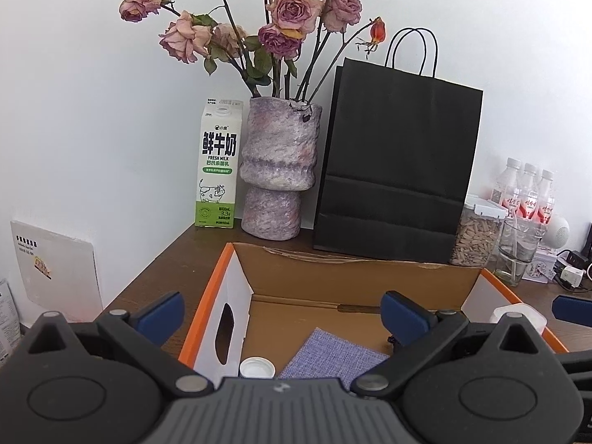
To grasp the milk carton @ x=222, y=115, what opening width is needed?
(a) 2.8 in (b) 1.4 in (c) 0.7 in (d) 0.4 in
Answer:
(a)
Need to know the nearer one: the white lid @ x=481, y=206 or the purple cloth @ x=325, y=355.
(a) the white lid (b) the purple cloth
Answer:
(b)
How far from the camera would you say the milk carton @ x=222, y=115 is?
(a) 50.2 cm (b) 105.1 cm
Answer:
(a)
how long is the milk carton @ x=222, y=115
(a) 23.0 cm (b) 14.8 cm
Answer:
(a)
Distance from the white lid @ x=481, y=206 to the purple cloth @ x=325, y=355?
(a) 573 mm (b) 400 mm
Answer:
(b)
